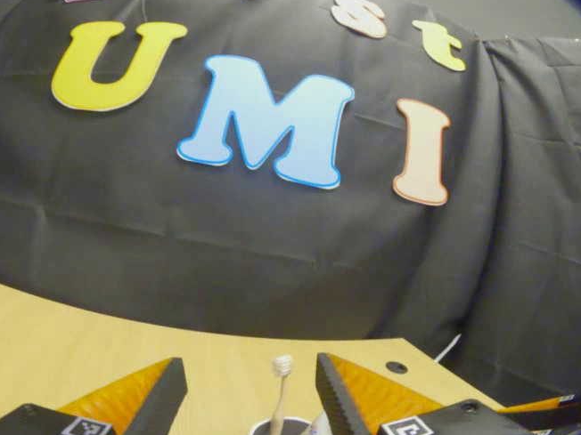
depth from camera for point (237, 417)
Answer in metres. 0.327 m.
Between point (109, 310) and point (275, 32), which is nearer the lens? Point (109, 310) is in front.
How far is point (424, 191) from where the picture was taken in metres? Maybe 0.893 m.
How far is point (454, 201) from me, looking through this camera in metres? About 0.925 m from the camera.
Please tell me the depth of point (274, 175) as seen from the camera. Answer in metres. Point (274, 175) sits about 0.748 m away.
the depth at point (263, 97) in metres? Maybe 0.728 m.
